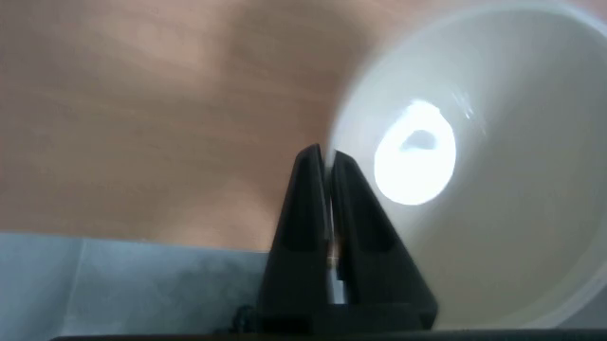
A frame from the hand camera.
The z-distance from the camera to the spot at pixel (461, 141) is 17.7 cm.
The z-distance from the camera to the spot at pixel (572, 133) is 15.1 cm.
The spot at pixel (134, 164) lies at roughly 15.6 cm from the camera.
Judging by eye, the spot at pixel (101, 285) is 76.6 cm from the camera.
The direct distance between the spot at pixel (101, 285) and the spot at pixel (572, 133) works out to 93.3 cm.
